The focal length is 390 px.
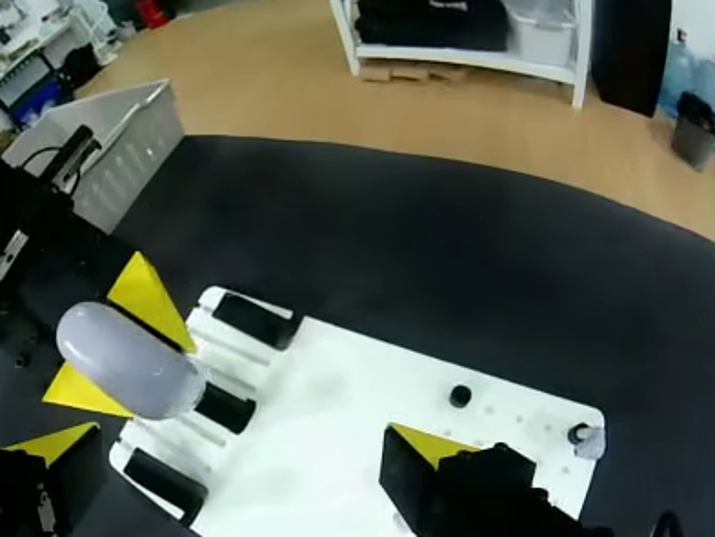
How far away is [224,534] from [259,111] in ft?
6.30

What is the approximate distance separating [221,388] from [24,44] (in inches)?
177.36

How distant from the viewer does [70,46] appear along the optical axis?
2891 mm

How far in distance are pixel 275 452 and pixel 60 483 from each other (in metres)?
0.16

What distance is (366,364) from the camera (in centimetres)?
23.2

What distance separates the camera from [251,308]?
0.24 metres

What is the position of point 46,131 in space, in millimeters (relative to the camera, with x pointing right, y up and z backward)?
(-509, 255, -471)

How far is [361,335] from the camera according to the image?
244 mm

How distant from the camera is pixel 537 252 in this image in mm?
267

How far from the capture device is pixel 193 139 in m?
0.42

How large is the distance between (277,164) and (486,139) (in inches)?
51.58

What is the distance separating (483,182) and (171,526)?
0.35 m

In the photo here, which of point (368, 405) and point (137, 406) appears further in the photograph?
point (368, 405)

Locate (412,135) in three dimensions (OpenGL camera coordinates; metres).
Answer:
(0.243, 0.536, -1.508)

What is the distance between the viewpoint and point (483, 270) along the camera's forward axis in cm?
26.5

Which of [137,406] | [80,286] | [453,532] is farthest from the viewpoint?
[80,286]

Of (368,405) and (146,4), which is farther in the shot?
(146,4)

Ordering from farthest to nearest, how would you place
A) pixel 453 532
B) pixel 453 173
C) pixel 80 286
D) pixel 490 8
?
pixel 490 8 → pixel 453 173 → pixel 80 286 → pixel 453 532

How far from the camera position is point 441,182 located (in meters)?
0.32

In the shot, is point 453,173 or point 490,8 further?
point 490,8

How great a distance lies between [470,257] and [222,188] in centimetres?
23.9

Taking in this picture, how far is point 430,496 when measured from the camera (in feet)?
0.25

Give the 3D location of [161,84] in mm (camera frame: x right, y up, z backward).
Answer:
(-217, 226, -378)
